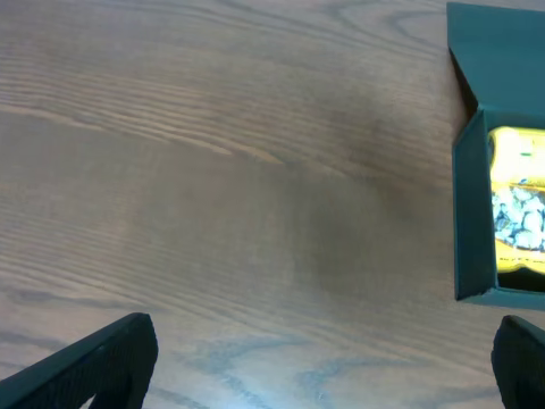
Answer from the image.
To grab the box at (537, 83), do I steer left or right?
right
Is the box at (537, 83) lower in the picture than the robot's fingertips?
no
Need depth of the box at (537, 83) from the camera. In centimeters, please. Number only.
42.0
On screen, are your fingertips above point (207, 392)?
yes
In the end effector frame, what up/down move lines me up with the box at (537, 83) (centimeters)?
up 1.2
